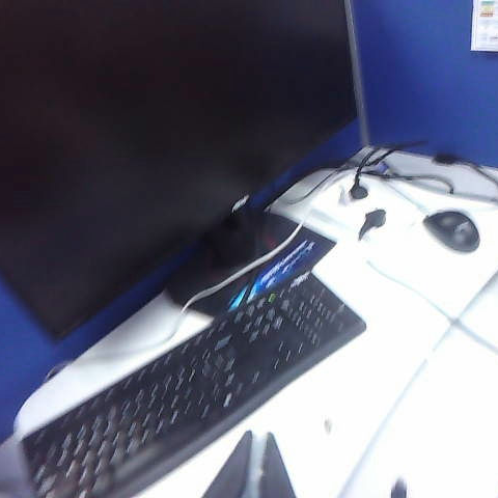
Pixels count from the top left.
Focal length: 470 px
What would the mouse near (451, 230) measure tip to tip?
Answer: Approximately 8.5 cm.
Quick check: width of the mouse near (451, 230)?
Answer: Approximately 5.7 cm.
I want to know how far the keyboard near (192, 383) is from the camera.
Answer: Approximately 60.6 cm.
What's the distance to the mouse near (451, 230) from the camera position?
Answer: Approximately 72.9 cm.
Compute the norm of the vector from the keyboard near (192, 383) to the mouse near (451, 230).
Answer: Approximately 44.0 cm.
